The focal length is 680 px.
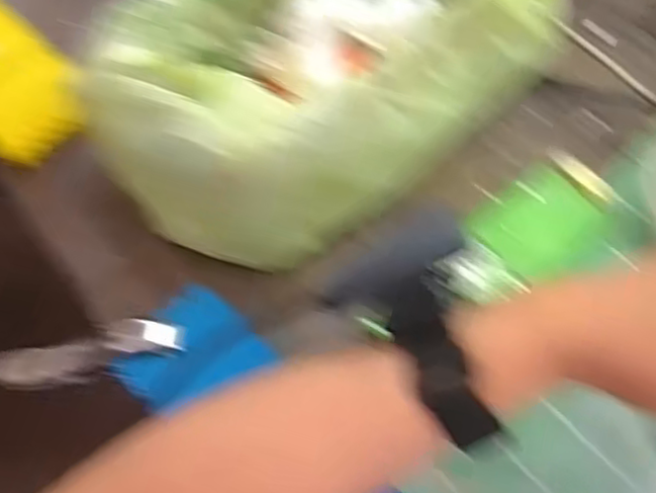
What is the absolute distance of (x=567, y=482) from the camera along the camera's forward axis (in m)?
0.387

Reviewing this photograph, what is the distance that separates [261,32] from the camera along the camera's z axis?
18.13 inches

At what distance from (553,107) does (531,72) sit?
1.82 inches

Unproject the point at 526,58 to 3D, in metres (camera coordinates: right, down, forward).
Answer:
(0.143, -0.138, 0.473)

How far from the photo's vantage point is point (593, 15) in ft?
1.843

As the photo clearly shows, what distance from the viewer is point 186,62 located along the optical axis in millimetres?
419

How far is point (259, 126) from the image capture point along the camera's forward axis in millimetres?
381

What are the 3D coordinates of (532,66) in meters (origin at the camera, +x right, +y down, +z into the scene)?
(0.150, -0.134, 0.479)

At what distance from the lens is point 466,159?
19.09 inches

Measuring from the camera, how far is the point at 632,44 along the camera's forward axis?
54.3cm

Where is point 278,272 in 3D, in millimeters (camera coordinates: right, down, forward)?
(-33, 14, 460)

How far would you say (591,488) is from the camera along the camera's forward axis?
0.384m

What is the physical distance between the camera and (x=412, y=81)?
41.9 cm
